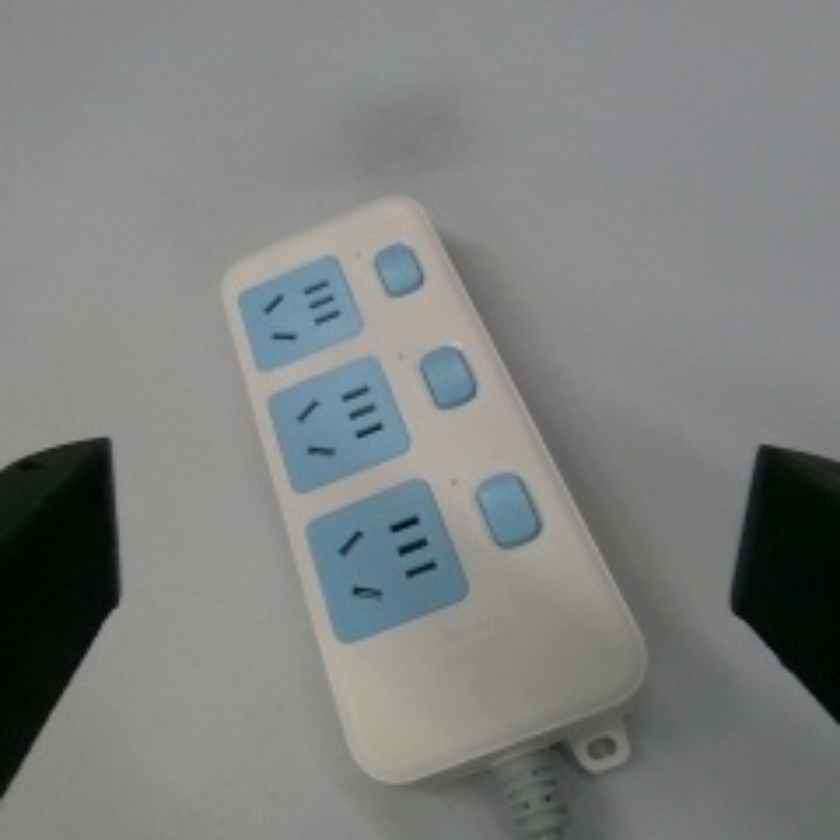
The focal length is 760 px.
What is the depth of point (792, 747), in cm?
17.2
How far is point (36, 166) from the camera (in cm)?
35.6
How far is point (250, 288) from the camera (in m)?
0.243
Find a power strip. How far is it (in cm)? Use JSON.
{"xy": [481, 645], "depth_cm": 17.3}
